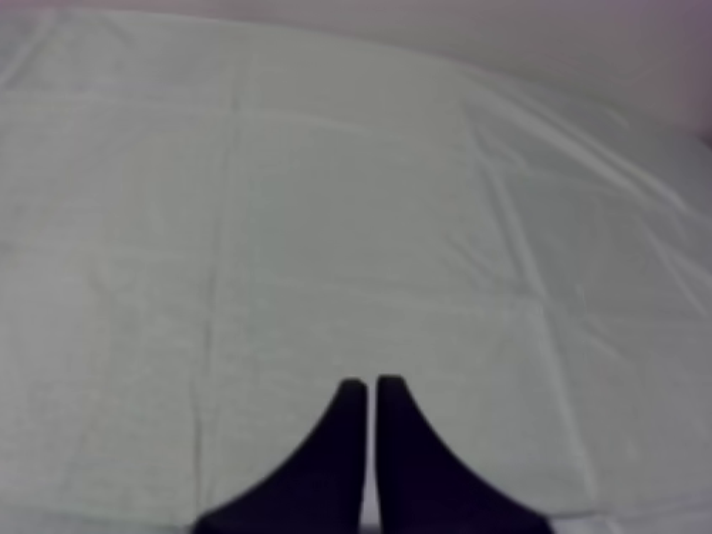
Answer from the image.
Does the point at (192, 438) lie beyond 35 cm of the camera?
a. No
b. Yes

a. No

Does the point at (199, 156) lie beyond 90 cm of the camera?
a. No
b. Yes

a. No

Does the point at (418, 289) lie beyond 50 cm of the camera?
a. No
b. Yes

a. No

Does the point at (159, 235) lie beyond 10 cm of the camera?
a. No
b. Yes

b. Yes

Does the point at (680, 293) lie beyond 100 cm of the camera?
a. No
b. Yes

a. No

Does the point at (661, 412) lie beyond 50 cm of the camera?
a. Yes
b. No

b. No

